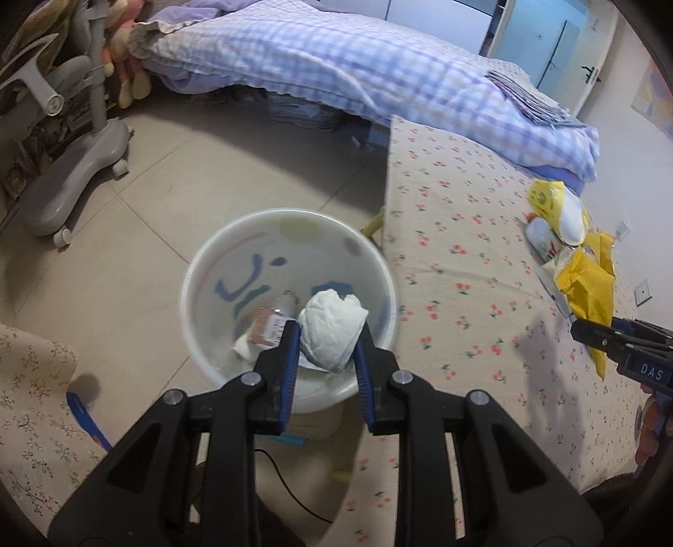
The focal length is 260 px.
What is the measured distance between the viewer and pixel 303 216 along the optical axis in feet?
0.830

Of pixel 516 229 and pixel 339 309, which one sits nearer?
pixel 339 309

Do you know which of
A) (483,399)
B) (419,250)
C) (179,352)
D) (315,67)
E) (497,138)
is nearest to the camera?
(483,399)

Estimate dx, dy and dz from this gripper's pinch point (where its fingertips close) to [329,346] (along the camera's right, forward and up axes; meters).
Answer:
(0.002, -0.020, -0.001)

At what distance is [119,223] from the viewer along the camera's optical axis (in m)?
0.563

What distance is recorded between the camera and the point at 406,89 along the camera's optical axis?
43.1cm

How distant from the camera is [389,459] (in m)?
0.146

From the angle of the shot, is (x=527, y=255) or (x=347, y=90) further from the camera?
(x=347, y=90)

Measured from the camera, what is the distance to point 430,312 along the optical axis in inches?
8.31

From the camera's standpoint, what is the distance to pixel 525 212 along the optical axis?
0.307m

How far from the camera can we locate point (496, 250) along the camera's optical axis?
0.251 metres

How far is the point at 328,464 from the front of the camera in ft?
1.222

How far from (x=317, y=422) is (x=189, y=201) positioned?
0.623 metres

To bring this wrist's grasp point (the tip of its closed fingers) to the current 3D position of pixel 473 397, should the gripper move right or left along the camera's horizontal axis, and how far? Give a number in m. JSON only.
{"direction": "right", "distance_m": 0.047}

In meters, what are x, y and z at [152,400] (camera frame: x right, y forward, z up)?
(-0.342, 0.375, -0.267)

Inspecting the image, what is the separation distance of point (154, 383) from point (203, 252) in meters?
0.385

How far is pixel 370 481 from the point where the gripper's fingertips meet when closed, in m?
0.130

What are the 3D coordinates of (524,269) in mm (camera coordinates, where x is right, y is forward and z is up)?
(238, 245, -5)

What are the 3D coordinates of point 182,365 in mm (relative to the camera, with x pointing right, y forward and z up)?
(-284, 426, -198)

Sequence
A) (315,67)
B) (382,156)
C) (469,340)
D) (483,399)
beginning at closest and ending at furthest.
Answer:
(483,399) < (469,340) < (315,67) < (382,156)

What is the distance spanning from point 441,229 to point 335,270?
129 mm

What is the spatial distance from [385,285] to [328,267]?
9.7cm

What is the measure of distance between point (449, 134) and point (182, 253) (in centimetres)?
62.0

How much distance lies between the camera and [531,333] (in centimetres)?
20.2

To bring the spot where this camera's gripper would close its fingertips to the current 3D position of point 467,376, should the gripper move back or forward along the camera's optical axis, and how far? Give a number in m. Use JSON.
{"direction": "forward", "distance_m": 0.048}

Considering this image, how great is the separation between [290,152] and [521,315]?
2.550 feet
